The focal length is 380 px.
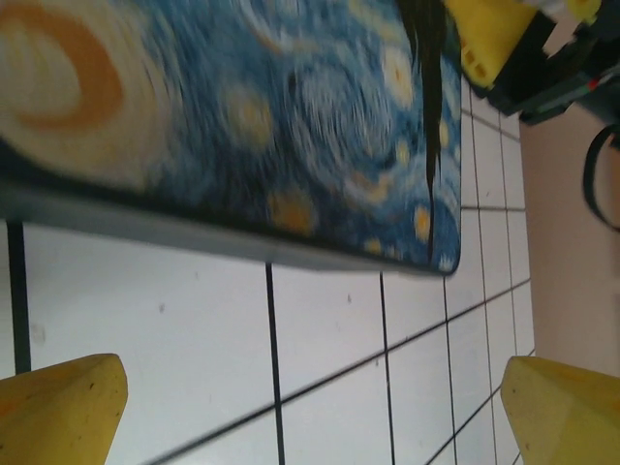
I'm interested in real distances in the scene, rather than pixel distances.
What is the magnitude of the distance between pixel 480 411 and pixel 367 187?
359 millimetres

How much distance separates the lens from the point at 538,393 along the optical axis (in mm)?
81

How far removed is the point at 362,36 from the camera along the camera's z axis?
0.400 feet

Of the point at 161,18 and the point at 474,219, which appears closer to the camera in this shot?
the point at 161,18

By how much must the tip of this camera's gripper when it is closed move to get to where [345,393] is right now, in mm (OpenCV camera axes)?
(20, 59, 131)

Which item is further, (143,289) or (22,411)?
(143,289)

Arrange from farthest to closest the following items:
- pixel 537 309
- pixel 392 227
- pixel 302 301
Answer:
pixel 537 309, pixel 302 301, pixel 392 227

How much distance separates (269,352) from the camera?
0.604 feet

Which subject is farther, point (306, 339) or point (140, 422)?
point (306, 339)

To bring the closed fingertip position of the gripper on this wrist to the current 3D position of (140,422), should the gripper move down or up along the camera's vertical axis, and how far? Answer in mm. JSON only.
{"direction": "down", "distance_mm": 34}

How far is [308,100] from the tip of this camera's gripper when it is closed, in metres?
0.070

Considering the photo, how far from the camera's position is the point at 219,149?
8.0 centimetres

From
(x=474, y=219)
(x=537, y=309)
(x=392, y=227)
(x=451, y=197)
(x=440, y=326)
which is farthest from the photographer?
(x=537, y=309)

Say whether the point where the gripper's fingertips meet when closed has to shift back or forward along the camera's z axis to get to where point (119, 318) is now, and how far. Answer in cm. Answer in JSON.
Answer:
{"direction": "forward", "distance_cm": 4.1}

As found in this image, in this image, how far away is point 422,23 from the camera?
0.156m

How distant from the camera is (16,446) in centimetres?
6.1

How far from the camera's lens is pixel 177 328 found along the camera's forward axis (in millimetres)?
150

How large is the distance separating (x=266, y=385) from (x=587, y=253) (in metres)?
0.555

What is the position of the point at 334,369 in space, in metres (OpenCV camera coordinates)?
(0.015, 0.077, 0.219)

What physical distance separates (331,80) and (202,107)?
46mm

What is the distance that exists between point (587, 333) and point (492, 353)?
0.240 meters

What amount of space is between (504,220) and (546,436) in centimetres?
44.2

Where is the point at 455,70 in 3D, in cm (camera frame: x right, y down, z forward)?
(7.0, -7.8, 18.0)

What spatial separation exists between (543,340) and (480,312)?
0.879ft

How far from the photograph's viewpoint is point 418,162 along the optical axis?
145 mm

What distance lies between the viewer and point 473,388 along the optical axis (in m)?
0.369

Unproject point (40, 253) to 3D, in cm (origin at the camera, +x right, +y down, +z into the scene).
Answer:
(-8.4, 0.6, 11.8)
